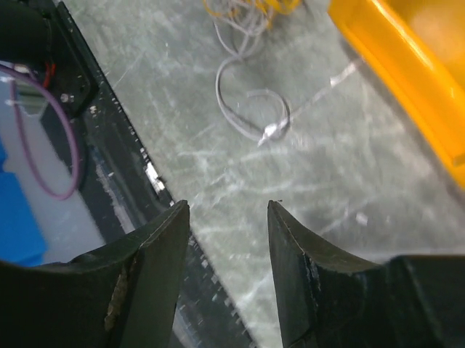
- the yellow tray located at (410, 40) L/R: Right.
